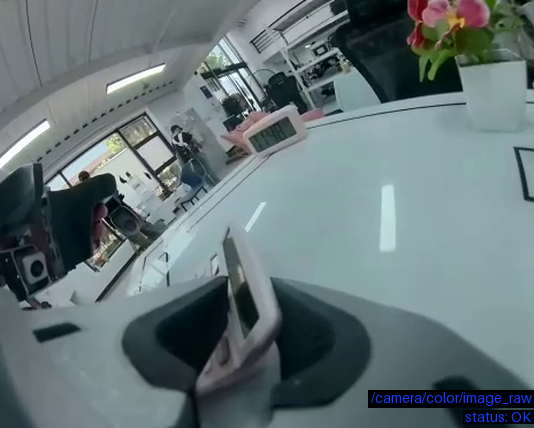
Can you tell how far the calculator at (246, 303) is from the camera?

0.10 meters

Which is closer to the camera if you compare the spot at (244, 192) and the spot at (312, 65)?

The spot at (244, 192)

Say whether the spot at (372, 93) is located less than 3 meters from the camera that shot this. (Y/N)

Y

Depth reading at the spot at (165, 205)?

3.48 meters

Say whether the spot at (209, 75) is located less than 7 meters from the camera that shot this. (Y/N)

Y

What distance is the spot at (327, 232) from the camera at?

0.15 meters

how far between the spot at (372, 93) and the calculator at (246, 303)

2.44 meters

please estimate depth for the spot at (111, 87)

1.59 meters

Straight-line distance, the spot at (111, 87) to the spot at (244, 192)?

3.13 meters

